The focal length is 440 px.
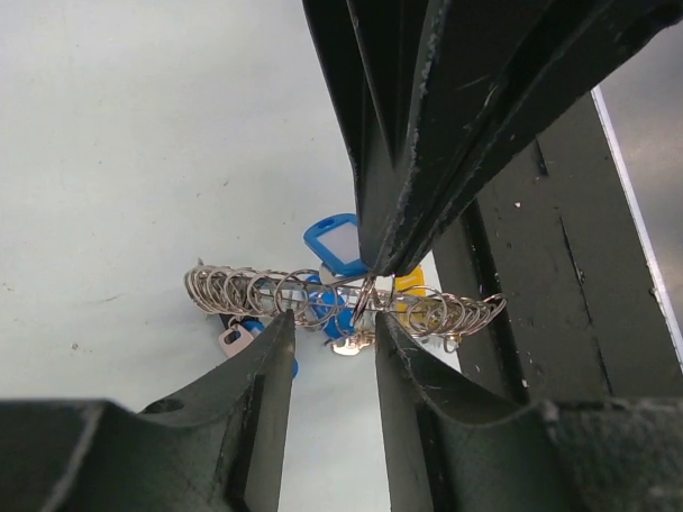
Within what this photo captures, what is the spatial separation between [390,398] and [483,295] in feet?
0.734

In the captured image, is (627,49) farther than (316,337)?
No

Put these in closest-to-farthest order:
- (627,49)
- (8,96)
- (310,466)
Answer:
(627,49), (310,466), (8,96)

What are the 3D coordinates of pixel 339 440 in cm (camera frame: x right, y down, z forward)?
(-0.1, 12.2, 28.7)

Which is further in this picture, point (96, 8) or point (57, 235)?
point (96, 8)

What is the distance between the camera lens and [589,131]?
1.131ft

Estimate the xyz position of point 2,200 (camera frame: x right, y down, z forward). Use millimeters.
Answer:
(-229, -38, 293)

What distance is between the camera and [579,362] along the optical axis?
31.0 cm

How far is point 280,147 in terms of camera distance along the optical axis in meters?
0.320

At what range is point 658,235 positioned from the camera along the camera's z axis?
1.101 ft

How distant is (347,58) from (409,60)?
0.033 m

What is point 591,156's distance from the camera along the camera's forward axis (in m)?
0.341

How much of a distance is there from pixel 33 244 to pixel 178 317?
0.109 meters

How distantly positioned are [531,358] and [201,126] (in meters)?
0.289

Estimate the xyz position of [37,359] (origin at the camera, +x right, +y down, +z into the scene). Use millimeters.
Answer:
(-195, 67, 277)

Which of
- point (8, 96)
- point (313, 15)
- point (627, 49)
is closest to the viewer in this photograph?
point (627, 49)

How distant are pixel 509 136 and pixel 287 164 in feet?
0.821

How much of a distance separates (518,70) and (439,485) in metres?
0.068

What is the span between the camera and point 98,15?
1.065 feet

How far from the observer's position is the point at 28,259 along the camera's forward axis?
0.288 metres

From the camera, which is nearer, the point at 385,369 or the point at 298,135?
the point at 385,369

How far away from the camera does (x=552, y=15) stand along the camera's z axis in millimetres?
67

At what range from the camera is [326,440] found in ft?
0.938
